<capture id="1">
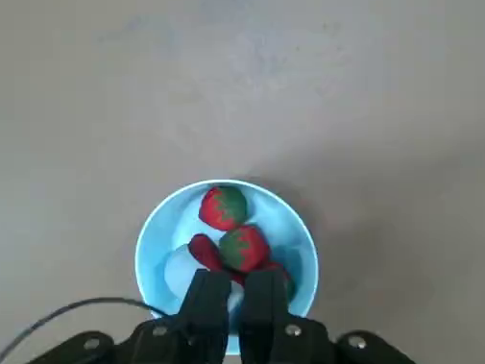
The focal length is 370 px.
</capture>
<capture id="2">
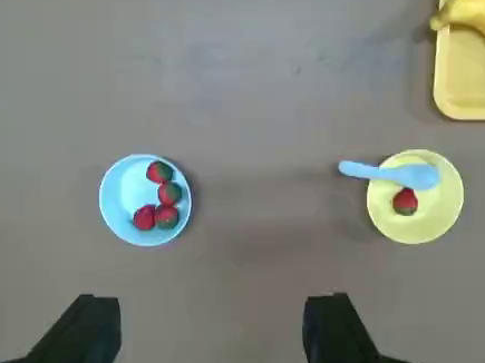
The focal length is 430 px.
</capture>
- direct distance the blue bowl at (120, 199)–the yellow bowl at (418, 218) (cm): 40
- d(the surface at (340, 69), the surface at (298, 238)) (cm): 23
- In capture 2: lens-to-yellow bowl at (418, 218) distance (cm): 56
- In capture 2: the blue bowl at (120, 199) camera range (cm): 58
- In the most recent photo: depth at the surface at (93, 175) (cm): 60
